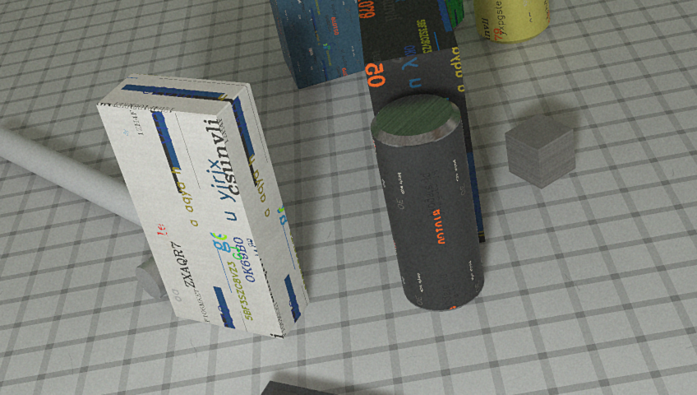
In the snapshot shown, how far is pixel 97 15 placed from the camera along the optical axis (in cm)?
115.8

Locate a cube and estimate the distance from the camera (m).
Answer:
(540,151), 0.727 m

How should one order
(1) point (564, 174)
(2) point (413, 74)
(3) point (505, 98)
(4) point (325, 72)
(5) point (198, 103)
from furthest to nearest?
(4) point (325, 72) → (3) point (505, 98) → (1) point (564, 174) → (2) point (413, 74) → (5) point (198, 103)

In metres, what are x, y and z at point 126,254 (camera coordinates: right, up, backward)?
(-0.166, -0.043, -0.775)

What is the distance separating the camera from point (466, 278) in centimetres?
64.5

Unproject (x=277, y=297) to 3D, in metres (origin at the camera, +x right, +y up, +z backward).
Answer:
(-0.045, -0.063, -0.652)

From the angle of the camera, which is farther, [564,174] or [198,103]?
[564,174]

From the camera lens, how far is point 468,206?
2.044 ft

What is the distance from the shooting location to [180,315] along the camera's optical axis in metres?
0.702

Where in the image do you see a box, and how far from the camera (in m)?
[207,200], 0.616 m

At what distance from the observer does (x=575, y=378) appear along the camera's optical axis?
594 mm

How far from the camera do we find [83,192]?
2.717 feet

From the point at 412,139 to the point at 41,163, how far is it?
40.7 cm

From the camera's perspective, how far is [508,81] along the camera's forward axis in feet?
2.871

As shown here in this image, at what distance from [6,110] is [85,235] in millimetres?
264

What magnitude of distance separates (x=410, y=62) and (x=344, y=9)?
0.289 meters

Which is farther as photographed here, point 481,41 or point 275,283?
point 481,41

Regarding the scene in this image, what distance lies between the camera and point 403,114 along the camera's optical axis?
0.604 metres

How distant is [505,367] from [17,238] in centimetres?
41.7
